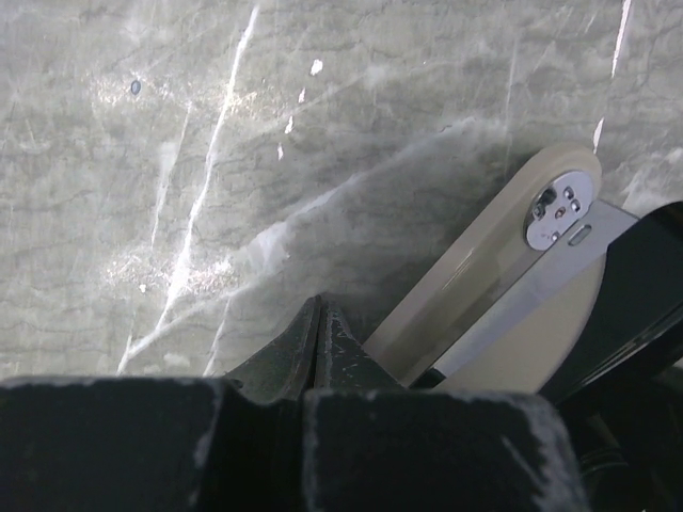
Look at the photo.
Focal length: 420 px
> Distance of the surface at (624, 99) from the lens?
Roughly 14.4 cm.
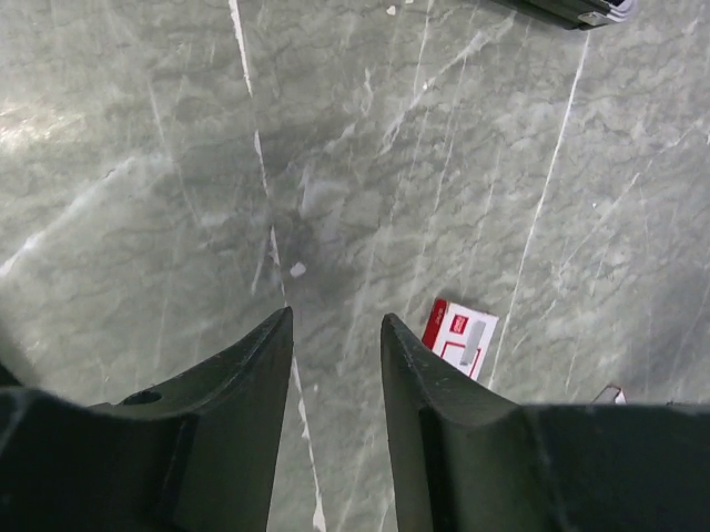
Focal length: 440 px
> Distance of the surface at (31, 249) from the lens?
Roughly 15.0 cm.
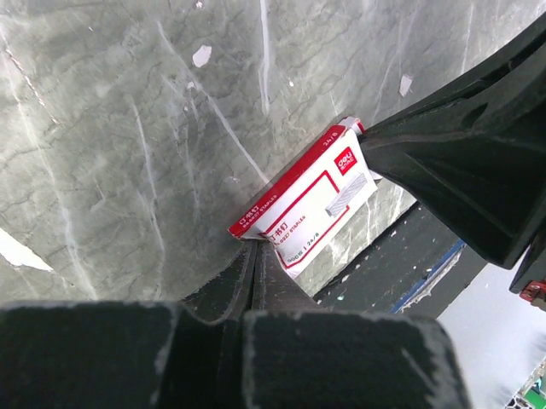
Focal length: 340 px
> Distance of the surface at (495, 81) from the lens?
Roughly 9.6 cm.
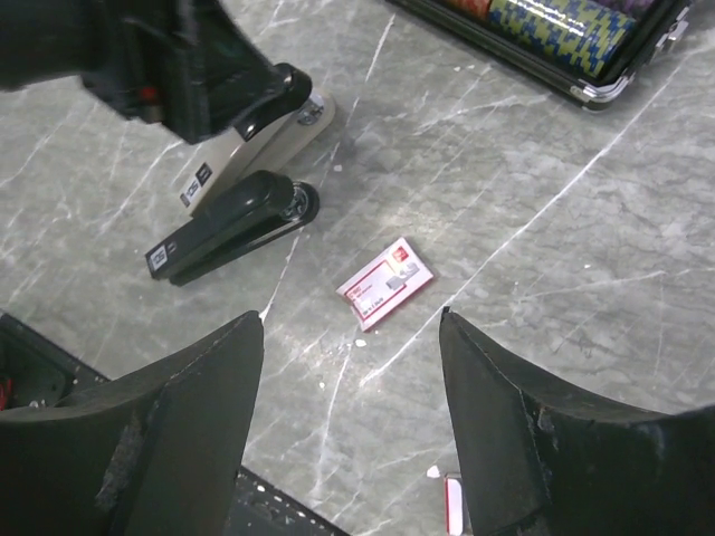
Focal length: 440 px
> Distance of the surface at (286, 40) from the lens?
Roughly 38.8 cm.
